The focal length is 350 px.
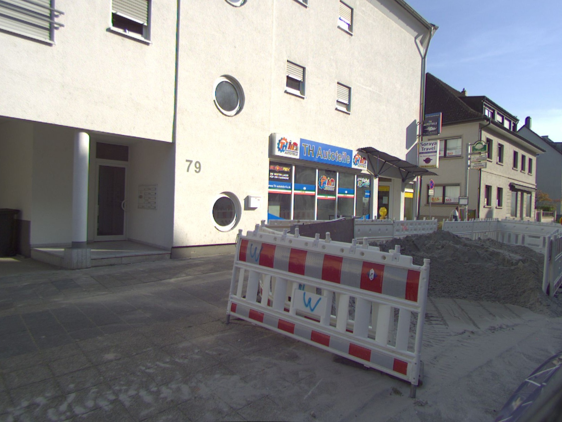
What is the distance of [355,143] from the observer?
12879 mm

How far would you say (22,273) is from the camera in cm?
571

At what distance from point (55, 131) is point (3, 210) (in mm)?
2038

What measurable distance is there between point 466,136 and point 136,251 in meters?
23.9

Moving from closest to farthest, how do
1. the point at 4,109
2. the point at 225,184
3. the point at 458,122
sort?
the point at 4,109 < the point at 225,184 < the point at 458,122

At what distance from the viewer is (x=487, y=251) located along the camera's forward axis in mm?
6782

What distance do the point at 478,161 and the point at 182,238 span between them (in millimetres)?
19500

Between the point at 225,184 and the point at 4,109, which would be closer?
the point at 4,109

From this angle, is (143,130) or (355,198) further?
(355,198)

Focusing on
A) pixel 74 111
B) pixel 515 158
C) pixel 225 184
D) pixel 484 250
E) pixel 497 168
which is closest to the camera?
pixel 74 111

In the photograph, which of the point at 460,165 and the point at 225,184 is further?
the point at 460,165

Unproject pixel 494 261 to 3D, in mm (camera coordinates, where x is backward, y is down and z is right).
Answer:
(-6668, 891, 3880)

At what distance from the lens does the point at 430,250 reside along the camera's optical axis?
22.9 feet

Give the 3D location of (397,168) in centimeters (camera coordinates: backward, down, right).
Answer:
(-1519, -172, 492)

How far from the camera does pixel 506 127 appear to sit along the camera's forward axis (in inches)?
1028

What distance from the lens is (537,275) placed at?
6.10 metres

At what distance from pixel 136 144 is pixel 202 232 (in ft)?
10.7

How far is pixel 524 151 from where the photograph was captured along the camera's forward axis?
31.7m

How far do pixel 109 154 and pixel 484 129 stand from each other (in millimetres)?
23468

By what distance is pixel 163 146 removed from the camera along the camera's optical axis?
8147mm

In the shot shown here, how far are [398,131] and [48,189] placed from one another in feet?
42.6

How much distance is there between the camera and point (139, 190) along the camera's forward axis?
9060mm

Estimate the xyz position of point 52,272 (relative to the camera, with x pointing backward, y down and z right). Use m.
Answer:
(-5.99, 1.05, -4.10)
